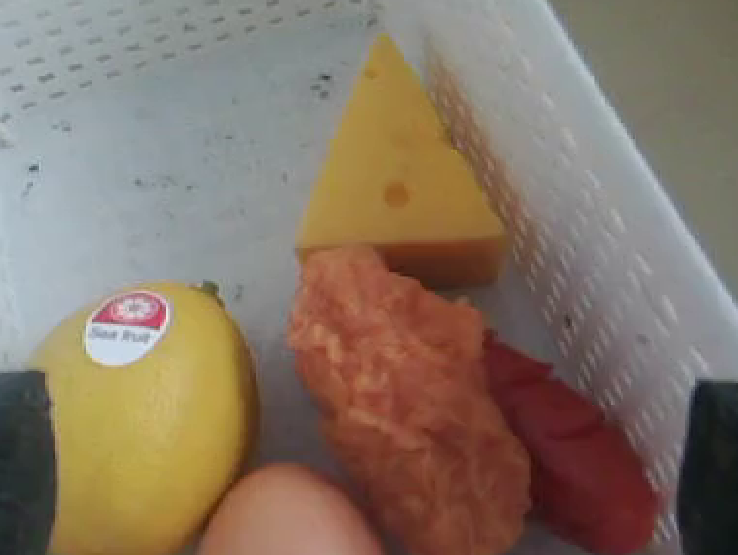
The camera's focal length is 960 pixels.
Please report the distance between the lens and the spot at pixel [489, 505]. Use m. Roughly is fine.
About 0.21 m
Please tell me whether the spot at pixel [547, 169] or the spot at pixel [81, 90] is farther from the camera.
The spot at pixel [81, 90]
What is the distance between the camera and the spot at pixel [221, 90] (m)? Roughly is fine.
About 0.29 m
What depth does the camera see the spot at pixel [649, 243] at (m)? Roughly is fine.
About 0.17 m
